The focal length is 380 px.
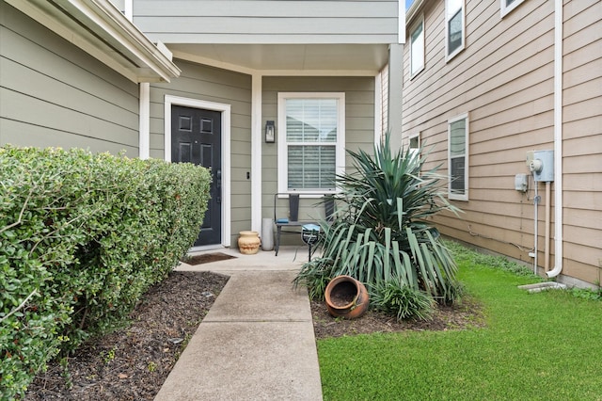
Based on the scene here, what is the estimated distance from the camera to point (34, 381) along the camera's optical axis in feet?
5.91

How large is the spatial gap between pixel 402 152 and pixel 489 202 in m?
2.85

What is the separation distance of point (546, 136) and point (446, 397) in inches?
142

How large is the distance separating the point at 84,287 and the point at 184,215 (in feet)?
5.56

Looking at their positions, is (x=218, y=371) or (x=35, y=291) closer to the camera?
(x=35, y=291)

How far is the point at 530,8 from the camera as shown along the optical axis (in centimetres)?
457

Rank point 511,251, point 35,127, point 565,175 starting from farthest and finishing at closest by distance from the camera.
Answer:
point 511,251, point 565,175, point 35,127

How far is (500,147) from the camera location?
206 inches

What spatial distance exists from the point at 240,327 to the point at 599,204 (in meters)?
3.35

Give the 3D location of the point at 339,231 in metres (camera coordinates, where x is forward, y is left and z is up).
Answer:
(3.42, -0.34, -0.27)

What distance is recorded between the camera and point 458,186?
6746 millimetres

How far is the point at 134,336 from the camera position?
2.40 m

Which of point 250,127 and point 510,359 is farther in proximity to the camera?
point 250,127

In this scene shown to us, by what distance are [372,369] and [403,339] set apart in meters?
0.46

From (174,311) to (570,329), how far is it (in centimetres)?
282

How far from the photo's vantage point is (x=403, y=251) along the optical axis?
10.3 feet

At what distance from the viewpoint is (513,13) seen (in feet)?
16.3

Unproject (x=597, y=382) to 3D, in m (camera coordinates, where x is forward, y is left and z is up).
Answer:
(1.93, -1.49, -0.92)

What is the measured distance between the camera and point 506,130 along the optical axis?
5.09 metres

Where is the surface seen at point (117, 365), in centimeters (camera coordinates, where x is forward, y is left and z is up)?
(207, 99, -89)

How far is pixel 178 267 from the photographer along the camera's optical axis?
4332 millimetres

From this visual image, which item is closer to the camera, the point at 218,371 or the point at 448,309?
the point at 218,371

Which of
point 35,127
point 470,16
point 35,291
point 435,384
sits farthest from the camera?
point 470,16
